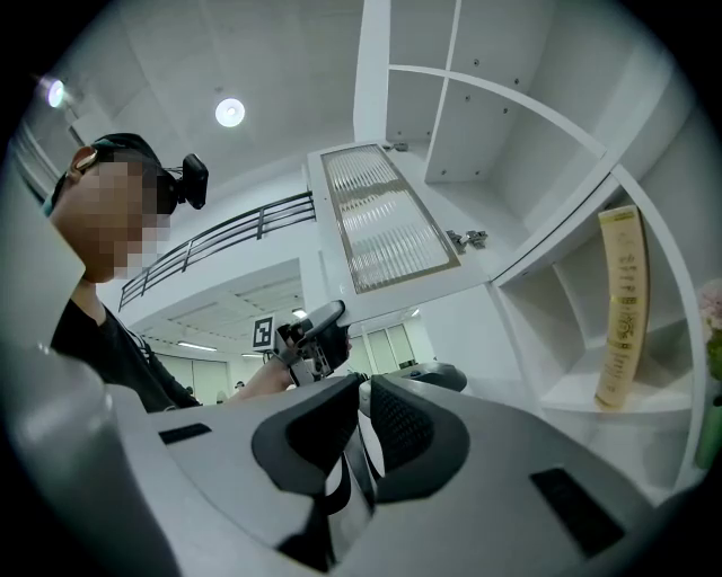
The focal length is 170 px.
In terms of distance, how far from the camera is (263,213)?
2419 millimetres

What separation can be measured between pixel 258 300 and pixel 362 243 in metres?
3.180

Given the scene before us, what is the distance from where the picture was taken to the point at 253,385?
254mm

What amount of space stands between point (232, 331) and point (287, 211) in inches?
135.64

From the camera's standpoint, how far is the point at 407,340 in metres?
5.314

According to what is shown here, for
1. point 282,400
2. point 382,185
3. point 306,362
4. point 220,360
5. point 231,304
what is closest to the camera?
point 282,400

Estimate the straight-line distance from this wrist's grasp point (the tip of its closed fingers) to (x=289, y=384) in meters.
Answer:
0.242

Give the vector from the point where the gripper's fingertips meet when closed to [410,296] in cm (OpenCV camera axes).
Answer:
(9.1, -4.1, 18.8)

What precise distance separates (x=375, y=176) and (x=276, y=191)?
3547mm

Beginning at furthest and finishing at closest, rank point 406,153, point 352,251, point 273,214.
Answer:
point 273,214 → point 406,153 → point 352,251

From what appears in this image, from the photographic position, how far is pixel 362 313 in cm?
28.8

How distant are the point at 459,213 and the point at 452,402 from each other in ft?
1.426

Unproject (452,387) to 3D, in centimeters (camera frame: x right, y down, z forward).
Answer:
(38.4, 41.1, 61.7)

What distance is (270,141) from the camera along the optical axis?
98.12 inches

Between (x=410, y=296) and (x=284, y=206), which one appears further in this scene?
(x=284, y=206)

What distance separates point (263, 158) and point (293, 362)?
4.244m

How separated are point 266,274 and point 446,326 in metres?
1.994

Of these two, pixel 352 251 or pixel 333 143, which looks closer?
pixel 352 251

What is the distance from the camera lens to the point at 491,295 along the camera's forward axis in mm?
302

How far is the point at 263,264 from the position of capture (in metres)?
1.824

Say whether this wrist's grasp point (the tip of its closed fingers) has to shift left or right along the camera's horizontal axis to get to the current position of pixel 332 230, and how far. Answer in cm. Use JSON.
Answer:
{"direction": "left", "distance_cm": 6.0}

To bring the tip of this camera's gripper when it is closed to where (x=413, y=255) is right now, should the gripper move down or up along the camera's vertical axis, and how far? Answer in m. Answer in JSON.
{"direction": "up", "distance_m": 0.123}

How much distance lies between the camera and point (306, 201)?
8.117 ft

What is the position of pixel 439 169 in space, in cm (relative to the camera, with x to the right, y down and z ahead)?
(21.0, -33.1, 38.5)

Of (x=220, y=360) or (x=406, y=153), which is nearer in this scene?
(x=406, y=153)

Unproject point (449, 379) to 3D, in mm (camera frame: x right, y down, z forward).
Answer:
(374, 382, 637)

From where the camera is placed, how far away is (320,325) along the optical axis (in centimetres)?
26.5
